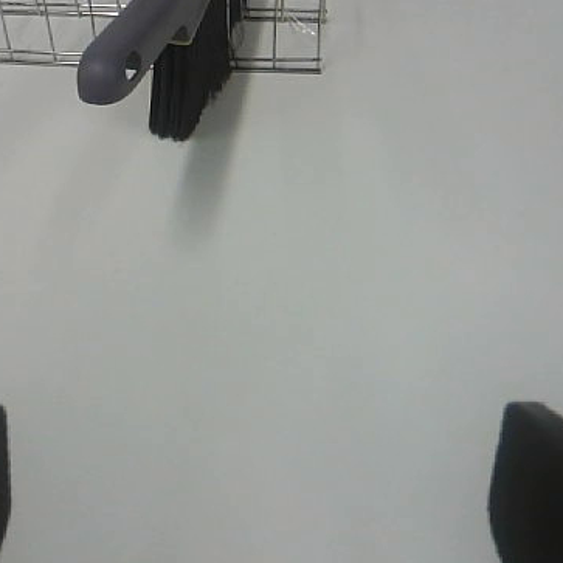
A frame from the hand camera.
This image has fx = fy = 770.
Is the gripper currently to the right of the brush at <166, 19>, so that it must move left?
yes
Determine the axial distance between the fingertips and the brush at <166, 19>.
around 39.1 centimetres
